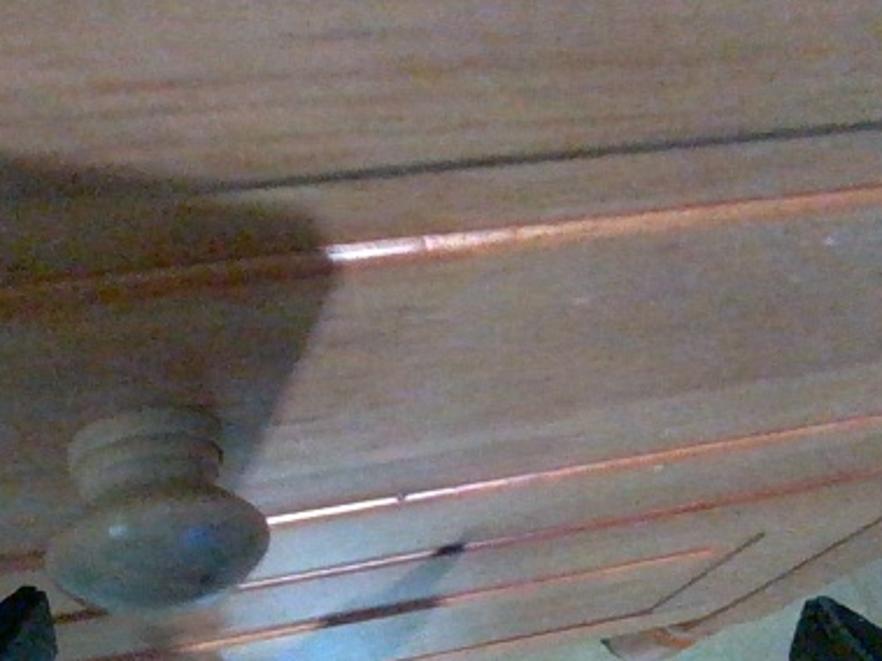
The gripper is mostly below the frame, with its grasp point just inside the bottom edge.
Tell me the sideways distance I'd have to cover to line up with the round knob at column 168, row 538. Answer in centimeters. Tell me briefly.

Estimate: 2.4 cm left.

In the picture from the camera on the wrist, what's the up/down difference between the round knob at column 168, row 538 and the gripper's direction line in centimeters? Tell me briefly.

2.1 cm up in the wrist view.

